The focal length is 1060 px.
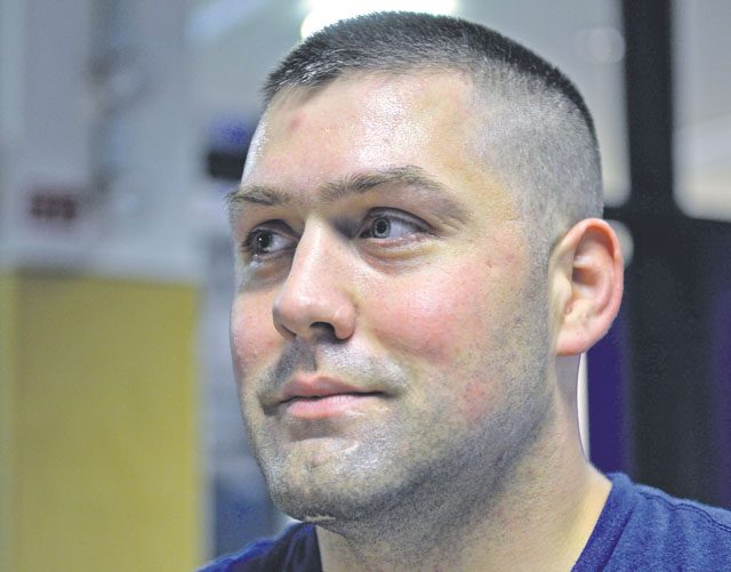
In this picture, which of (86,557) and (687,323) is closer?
(86,557)

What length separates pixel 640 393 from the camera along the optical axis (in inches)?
128

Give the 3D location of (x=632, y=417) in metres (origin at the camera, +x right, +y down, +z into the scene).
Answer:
(0.81, 0.40, 3.23)

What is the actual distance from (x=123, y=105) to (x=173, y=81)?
0.52 ft

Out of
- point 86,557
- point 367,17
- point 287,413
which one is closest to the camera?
point 287,413

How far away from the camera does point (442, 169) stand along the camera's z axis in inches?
46.4

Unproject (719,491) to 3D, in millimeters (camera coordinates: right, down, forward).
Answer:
(1083, 630, 3256)

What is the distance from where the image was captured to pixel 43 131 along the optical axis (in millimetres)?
2934

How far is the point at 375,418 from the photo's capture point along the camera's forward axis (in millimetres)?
1103

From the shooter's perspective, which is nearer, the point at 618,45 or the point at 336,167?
the point at 336,167

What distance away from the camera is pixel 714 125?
19.5 ft

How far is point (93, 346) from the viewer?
115 inches

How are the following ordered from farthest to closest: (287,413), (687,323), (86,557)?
(687,323) → (86,557) → (287,413)

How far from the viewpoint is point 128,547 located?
9.58 ft

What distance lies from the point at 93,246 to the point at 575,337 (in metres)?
1.97

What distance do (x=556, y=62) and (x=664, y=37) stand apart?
121 cm

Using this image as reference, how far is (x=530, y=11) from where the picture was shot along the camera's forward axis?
407 cm

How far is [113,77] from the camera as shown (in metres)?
3.02

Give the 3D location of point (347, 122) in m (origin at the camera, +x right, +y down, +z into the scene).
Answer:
(-0.02, -0.19, 1.21)

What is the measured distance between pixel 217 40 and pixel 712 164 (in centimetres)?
377

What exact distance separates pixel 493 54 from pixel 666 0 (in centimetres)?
236

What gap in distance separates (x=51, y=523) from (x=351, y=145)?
1953mm

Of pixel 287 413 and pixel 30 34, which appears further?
pixel 30 34
